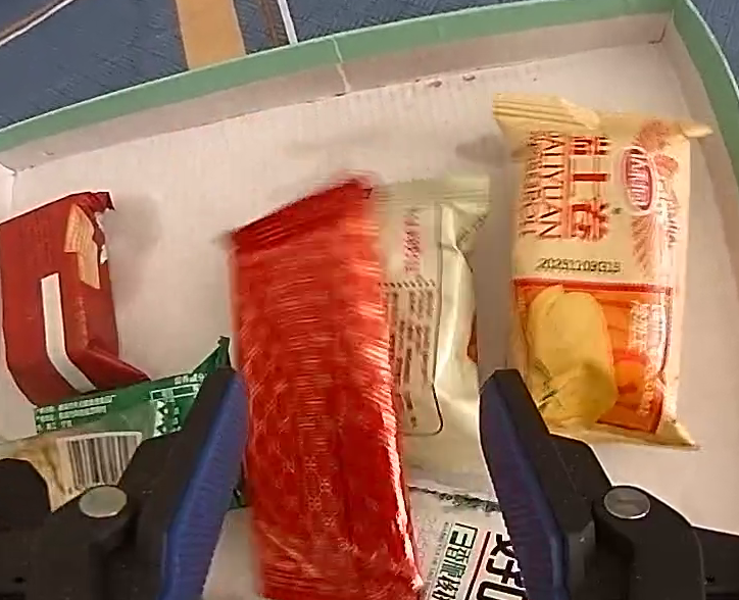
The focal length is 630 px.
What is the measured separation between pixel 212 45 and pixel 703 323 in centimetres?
21.0

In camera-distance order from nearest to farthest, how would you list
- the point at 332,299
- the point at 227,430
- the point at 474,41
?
the point at 227,430, the point at 332,299, the point at 474,41

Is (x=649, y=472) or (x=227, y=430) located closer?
(x=227, y=430)

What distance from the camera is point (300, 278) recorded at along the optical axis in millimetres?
177

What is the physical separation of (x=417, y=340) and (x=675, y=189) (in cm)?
8.1

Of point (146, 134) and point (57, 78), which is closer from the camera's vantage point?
point (146, 134)

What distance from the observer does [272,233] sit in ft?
0.605

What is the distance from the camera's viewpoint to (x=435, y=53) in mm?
202

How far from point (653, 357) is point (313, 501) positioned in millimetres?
97

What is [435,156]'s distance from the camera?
0.681 ft

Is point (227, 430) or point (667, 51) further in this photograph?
point (667, 51)

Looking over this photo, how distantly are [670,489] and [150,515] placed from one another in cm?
15.4

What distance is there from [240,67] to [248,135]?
0.092 feet

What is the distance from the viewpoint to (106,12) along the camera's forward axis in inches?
9.97

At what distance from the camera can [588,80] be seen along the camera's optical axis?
20.0 centimetres

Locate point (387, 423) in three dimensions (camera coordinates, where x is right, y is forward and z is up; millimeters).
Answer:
(5, 162, -32)

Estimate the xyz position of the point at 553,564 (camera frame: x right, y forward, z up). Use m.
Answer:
(0.023, 0.071, -0.033)

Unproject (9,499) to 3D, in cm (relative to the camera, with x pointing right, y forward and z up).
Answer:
(-8.4, 12.6, -5.0)

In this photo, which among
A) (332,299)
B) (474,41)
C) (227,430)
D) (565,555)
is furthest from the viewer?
(474,41)

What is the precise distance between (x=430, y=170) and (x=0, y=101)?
21.6cm

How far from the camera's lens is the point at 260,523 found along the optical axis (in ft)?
0.578

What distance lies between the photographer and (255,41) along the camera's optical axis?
23.0cm

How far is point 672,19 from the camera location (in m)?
0.180
